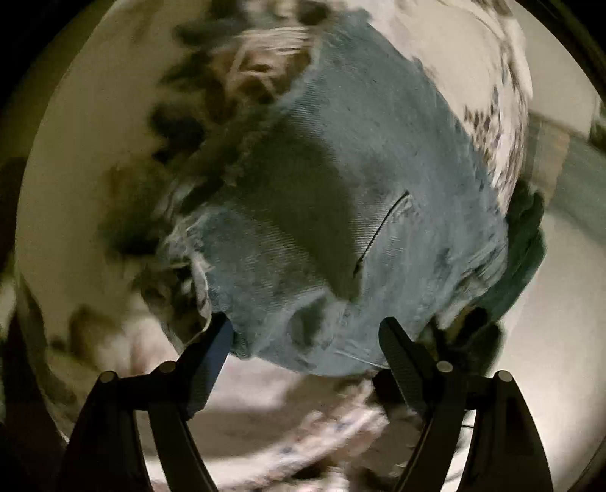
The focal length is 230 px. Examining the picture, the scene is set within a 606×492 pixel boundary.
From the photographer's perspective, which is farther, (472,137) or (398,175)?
(472,137)

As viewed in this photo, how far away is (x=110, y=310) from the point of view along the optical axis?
0.271ft

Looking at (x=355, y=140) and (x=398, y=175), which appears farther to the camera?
(x=398, y=175)

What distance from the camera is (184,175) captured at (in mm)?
79

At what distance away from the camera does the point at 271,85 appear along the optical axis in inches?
3.09

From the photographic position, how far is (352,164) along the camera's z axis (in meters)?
0.112

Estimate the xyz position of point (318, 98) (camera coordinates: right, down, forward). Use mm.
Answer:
(6, -71, 88)

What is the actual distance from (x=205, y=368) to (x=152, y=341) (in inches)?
2.20

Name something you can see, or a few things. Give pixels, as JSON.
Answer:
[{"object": "floral bed cover", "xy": [474, 76]}]

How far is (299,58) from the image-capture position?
0.075m

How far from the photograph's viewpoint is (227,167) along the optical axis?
86mm

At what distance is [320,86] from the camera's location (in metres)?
0.085

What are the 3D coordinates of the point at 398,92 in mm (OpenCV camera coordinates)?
(55, -96, 105)

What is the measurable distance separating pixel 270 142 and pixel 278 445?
36.9 cm

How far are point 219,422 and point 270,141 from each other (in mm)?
212

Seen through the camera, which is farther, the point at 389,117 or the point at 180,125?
the point at 389,117

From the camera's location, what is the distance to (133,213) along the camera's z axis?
7.6 centimetres
